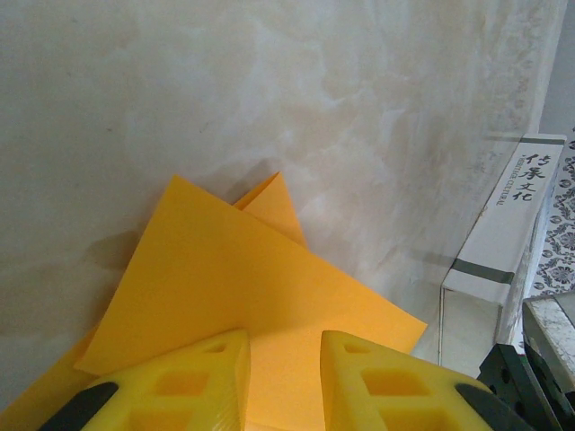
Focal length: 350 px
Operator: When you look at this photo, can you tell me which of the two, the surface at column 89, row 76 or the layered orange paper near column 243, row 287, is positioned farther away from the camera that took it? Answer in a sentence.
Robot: I think the layered orange paper near column 243, row 287.
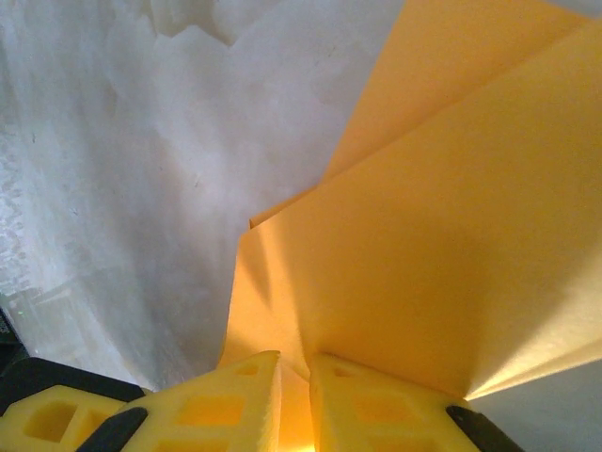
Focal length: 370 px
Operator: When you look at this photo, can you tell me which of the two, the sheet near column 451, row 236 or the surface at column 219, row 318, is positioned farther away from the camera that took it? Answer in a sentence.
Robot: I think the surface at column 219, row 318.
